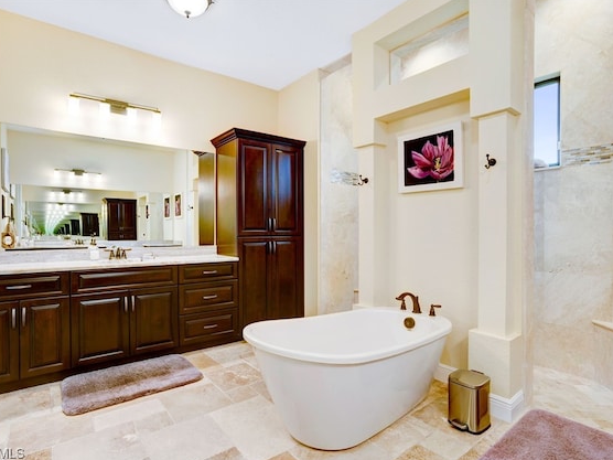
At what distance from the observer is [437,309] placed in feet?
9.02

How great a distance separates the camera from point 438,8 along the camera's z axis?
255cm

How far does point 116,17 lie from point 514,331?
3887mm

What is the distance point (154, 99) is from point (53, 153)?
3.52 feet

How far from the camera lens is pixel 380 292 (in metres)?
3.03

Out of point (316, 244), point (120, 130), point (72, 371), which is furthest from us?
point (316, 244)

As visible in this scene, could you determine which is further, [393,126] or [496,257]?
[393,126]

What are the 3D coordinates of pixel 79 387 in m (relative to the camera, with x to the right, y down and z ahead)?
(-1.62, 1.13, 2.45)

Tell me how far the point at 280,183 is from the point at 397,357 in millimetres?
2414

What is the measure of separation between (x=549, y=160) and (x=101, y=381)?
13.2 ft

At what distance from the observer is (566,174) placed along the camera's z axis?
9.48 feet

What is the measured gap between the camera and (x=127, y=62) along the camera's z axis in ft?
11.1

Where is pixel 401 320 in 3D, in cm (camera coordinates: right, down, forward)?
(70, 67, 256)

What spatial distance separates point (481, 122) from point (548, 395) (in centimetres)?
198

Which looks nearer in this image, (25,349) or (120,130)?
(25,349)

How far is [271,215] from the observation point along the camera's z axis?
373cm

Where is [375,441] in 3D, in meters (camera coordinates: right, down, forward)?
(0.38, 1.16, 1.90)

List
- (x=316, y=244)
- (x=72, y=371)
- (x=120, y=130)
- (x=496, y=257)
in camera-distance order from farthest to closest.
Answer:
(x=316, y=244), (x=120, y=130), (x=72, y=371), (x=496, y=257)

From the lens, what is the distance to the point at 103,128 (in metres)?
3.28

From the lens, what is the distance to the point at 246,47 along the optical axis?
3.42 m

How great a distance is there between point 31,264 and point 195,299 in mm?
1350

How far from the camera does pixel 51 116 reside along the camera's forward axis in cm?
302

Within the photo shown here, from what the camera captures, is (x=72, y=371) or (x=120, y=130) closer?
(x=72, y=371)
